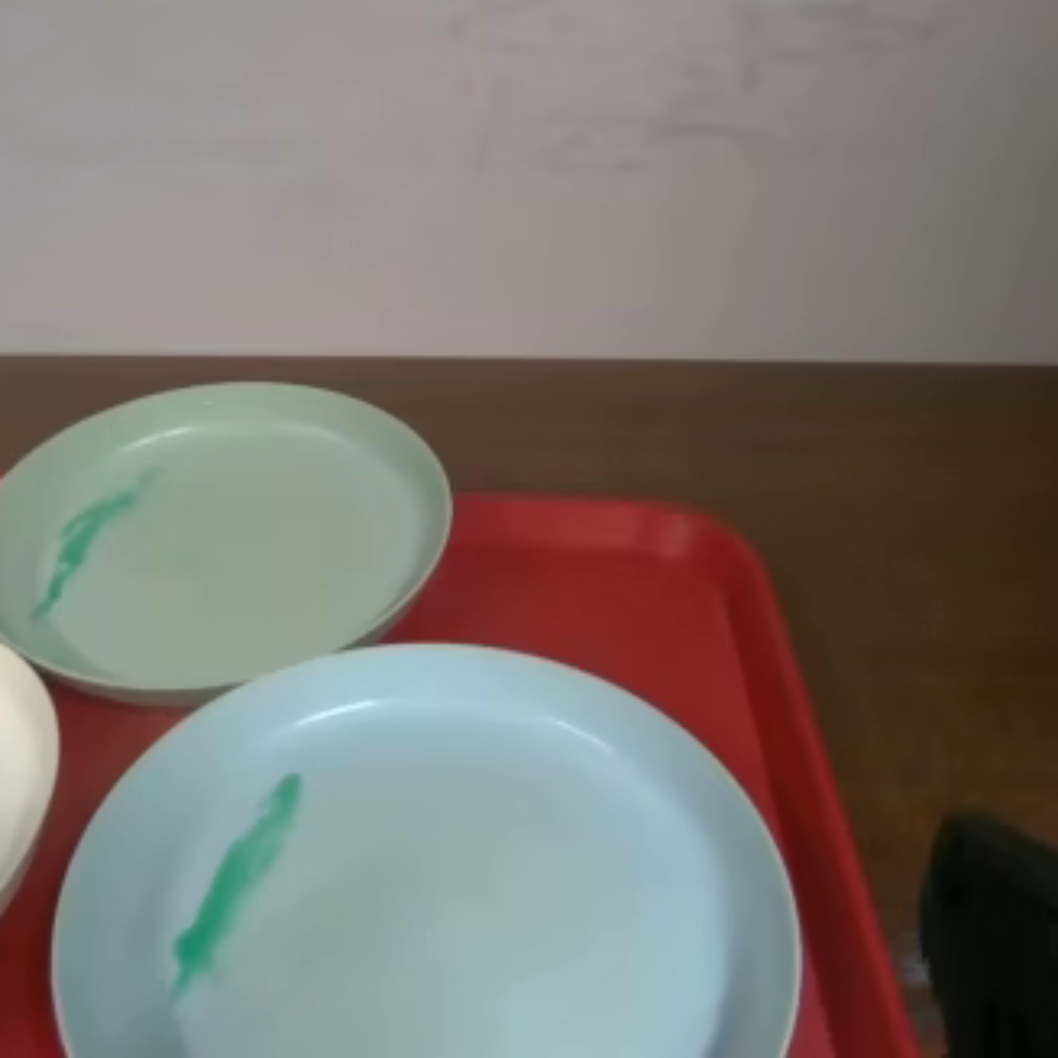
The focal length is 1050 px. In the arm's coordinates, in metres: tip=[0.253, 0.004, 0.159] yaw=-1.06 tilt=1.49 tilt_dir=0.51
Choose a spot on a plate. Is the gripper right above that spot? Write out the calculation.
Plate: at (428, 859)
Spot straight below the gripper: below the picture
Gap right in the picture ≈ 0.000 m
Gap up in the picture ≈ 0.141 m
Picture right, in the arm's axes = (cos(yaw), sin(yaw)) = (cos(-1.06), sin(-1.06)) = (0.489, -0.872)
Picture up, in the arm's axes = (-sin(yaw), cos(yaw)) = (0.872, 0.489)
Move = gap right * picture right + gap up * picture up = 0.000 * (0.489, -0.872) + 0.141 * (0.872, 0.489) = (0.123, 0.069) m
Target = tip + move = (0.253, 0.004) + (0.123, 0.069) = (0.376, 0.073) m
Length of the move = sqrt(0.123^2 + 0.069^2) = 0.141 m
Lined up (within 0.02 m)? 0.141 >= 0.02, so no
